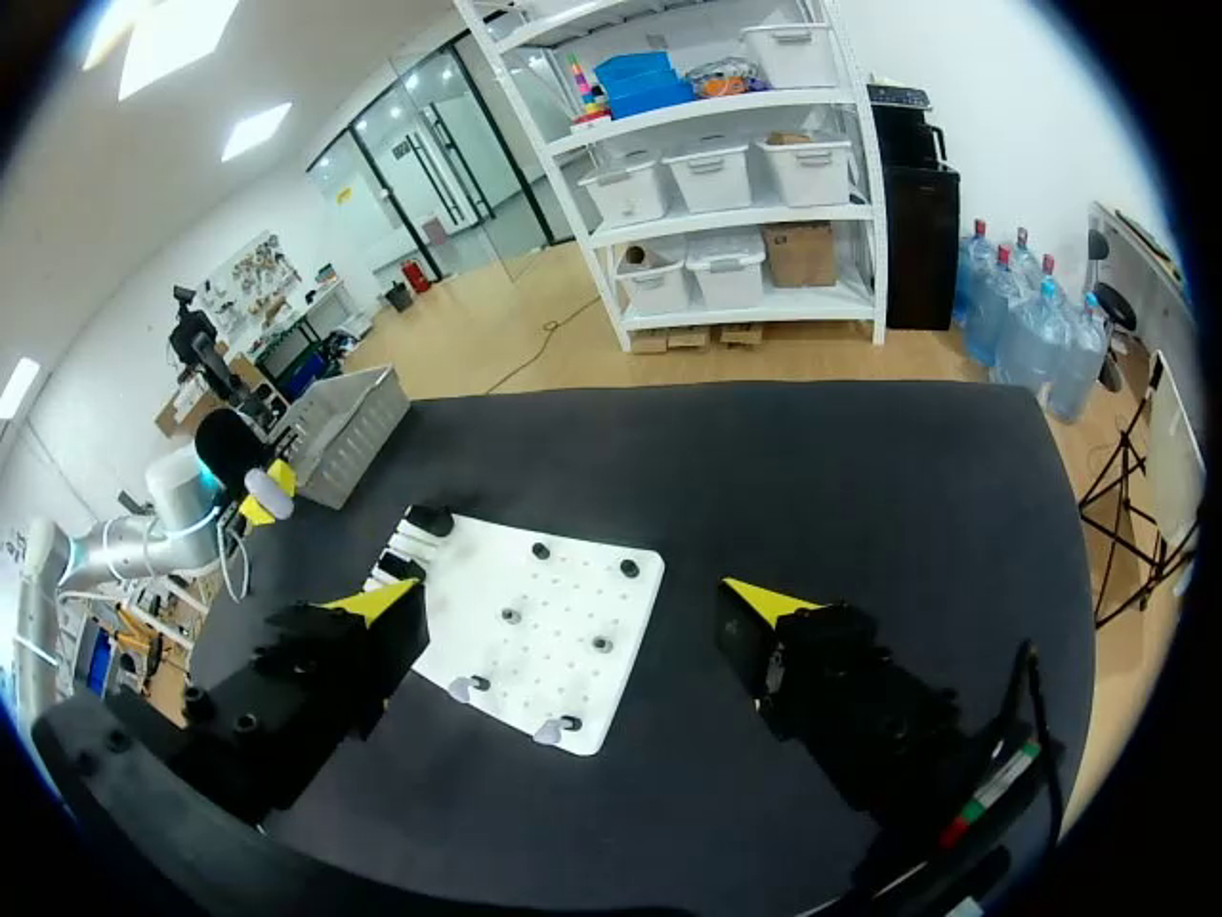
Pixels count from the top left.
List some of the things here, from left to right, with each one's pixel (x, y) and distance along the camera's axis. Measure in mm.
gray plastic crate: [308, 478]; 449 mm
white pegboard: [543, 635]; 278 mm
white storage bin: [631, 190]; 1241 mm
white storage bin: [663, 287]; 1529 mm
white storage bin: [711, 172]; 1083 mm
white storage bin: [726, 266]; 1339 mm
white metal shelf: [768, 209]; 1096 mm
cardboard box: [800, 255]; 1308 mm
white storage bin: [814, 172]; 896 mm
white metal shelf: [848, 298]; 1291 mm

